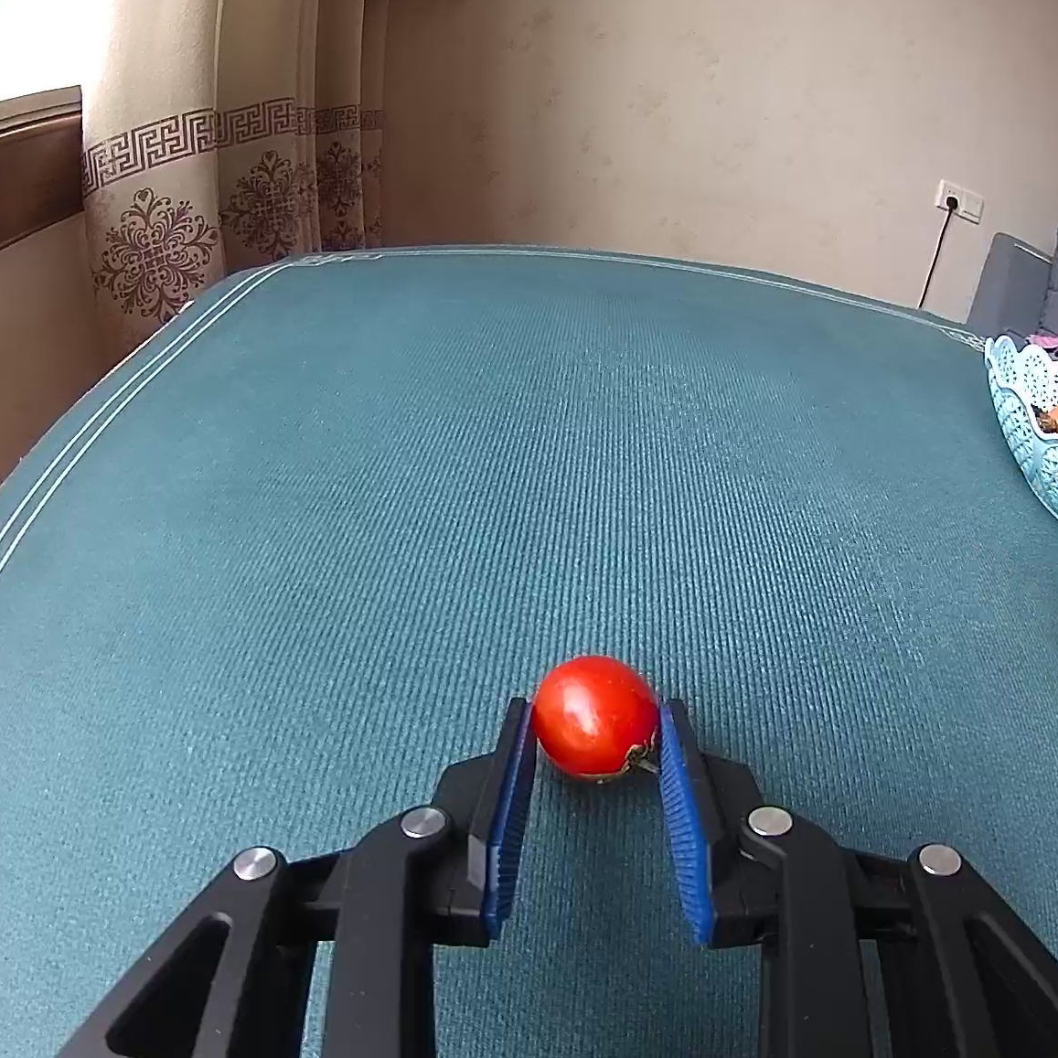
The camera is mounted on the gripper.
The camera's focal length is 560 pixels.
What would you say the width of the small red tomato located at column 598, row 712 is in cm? Approximately 2.7 centimetres.
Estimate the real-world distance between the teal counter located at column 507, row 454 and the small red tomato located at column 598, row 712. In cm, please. Around 13.1 centimetres.
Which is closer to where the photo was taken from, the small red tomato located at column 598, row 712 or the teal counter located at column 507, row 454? That would be the small red tomato.
